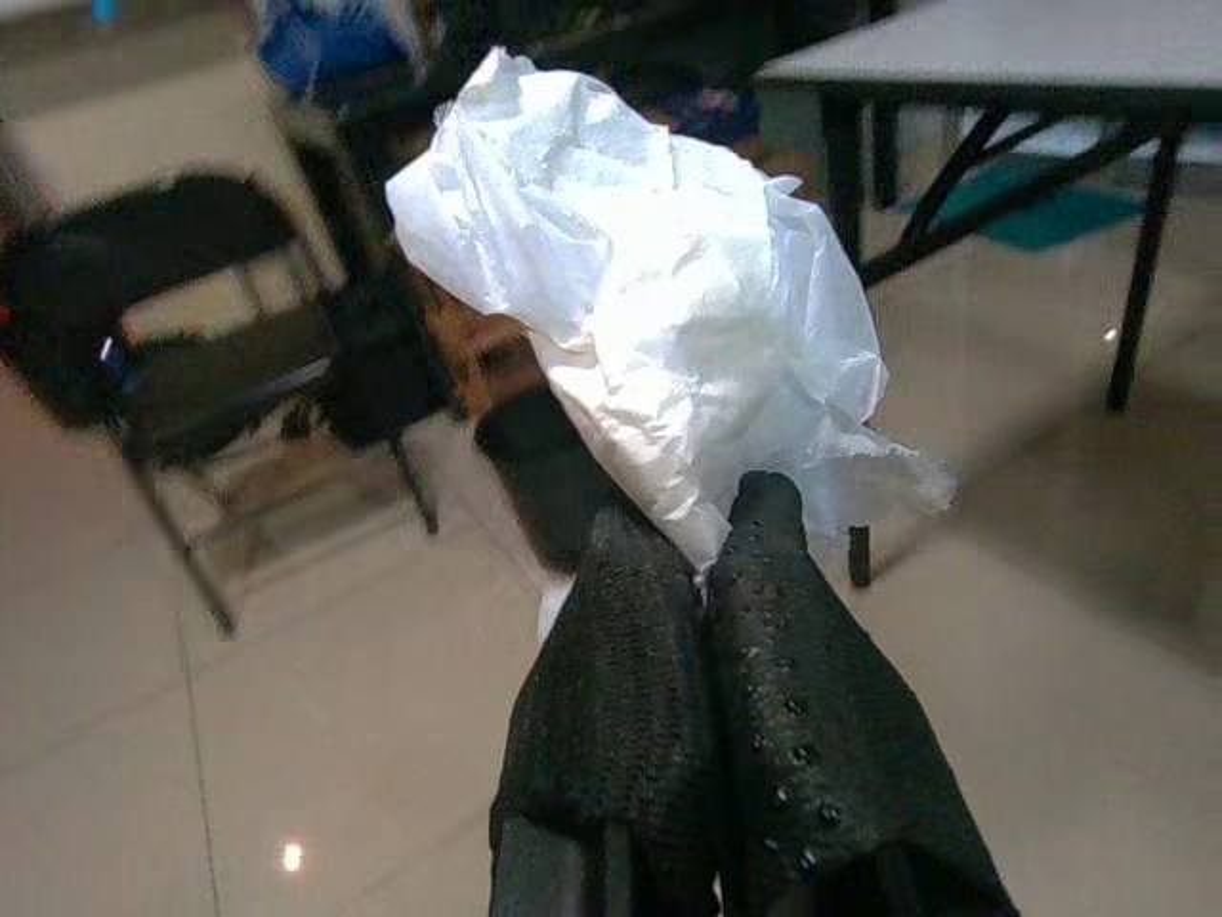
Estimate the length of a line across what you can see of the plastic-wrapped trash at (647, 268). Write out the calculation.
Actual span ≈ 8.4 cm
Endpoints: (471, 78), (878, 516)
Span in the image = sqrt((878 - 471)^2 + (516 - 78)^2) = 598 px
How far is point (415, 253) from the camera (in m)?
0.102
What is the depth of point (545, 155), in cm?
9.9
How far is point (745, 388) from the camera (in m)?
0.091
